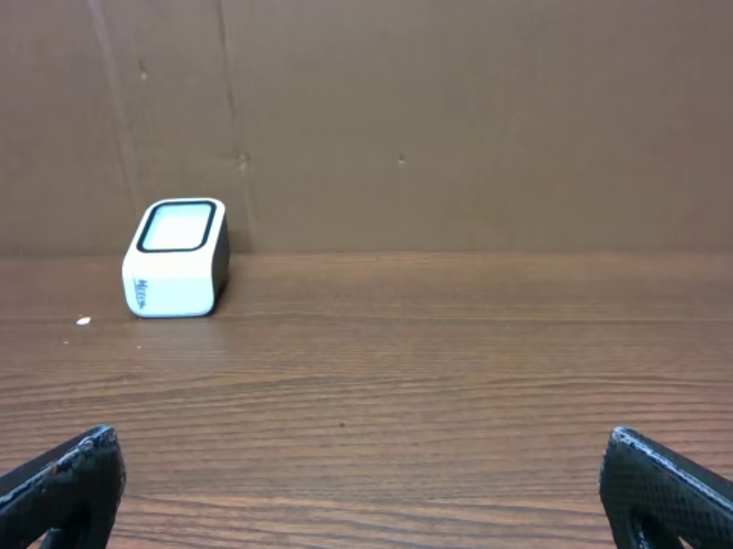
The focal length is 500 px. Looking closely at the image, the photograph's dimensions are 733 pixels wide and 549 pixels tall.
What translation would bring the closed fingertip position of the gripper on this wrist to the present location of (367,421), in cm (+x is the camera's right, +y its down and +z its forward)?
(0.2, 7.4, 26.9)

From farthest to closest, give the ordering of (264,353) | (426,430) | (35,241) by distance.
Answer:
1. (35,241)
2. (264,353)
3. (426,430)

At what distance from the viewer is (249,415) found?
372 millimetres

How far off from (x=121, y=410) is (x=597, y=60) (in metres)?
0.581

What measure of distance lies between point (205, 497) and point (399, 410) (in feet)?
0.481

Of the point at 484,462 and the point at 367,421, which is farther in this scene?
the point at 367,421

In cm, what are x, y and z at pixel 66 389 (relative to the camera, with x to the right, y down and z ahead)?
(-24.8, 9.5, 40.3)

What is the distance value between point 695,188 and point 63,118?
77.0 centimetres

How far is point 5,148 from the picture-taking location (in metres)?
0.608

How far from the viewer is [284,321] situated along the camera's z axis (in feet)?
1.621

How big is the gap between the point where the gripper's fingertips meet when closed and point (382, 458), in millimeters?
253

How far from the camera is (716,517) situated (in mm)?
66

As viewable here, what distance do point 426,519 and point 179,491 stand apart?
0.155 m

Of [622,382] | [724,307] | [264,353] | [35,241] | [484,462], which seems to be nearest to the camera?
[484,462]

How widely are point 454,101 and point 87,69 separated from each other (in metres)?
0.425

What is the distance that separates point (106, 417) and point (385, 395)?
8.43 inches

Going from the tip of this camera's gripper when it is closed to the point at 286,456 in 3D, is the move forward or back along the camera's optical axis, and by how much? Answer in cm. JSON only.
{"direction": "forward", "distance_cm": 23.9}

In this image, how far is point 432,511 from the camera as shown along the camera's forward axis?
29.5 cm

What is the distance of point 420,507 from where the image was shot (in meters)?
0.297

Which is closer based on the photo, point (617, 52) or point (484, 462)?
point (484, 462)

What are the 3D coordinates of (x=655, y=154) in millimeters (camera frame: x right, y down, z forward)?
(340, -141, 583)

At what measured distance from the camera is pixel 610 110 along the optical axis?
56.3cm

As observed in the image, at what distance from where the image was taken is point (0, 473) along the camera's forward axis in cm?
32.5

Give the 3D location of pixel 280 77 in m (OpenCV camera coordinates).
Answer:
(-0.099, -0.225, 0.561)

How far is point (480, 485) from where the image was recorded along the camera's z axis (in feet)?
1.021

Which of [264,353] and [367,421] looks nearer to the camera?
[367,421]

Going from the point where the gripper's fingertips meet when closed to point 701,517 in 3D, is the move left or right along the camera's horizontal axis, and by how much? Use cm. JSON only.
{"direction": "right", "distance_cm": 4.8}
